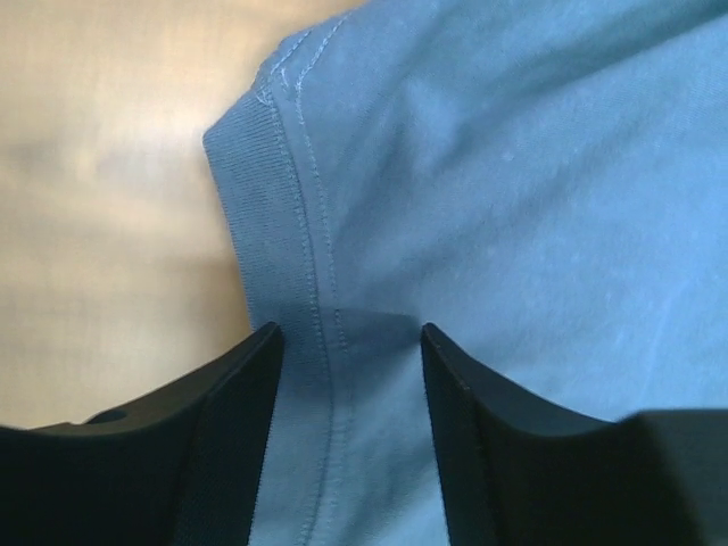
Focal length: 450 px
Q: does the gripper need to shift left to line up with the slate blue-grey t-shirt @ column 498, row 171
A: No.
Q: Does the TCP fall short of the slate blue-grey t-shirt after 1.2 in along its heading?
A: Yes.
